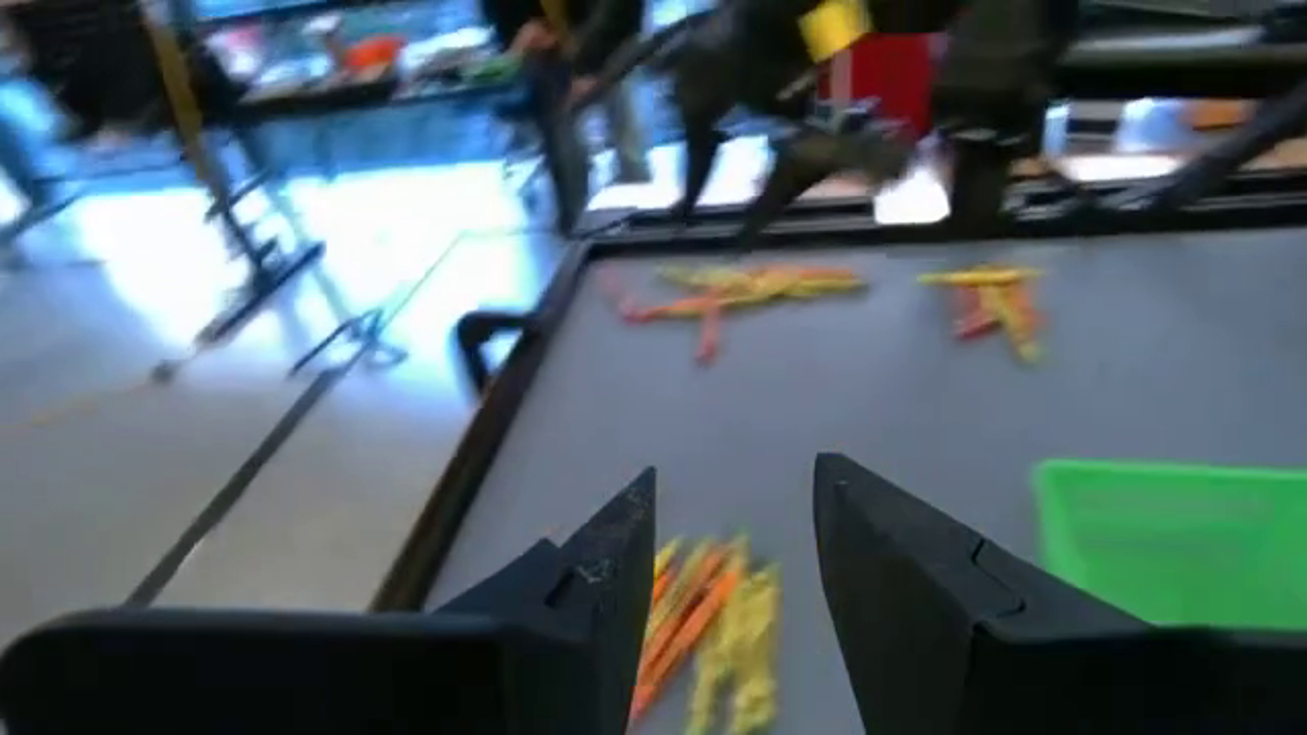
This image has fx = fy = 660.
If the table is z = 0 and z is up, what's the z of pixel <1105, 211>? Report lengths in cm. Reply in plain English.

It's 1.8 centimetres up.

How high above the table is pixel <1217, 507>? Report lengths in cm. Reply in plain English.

Its height is 4.1 centimetres.

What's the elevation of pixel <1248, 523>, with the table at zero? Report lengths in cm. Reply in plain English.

Its height is 3.3 centimetres.

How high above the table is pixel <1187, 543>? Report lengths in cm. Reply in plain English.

Its height is 1.9 centimetres.

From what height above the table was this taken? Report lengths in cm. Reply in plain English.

The camera is at 30.5 centimetres.

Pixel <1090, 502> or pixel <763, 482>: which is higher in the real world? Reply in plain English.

Pixel <1090, 502> is higher.

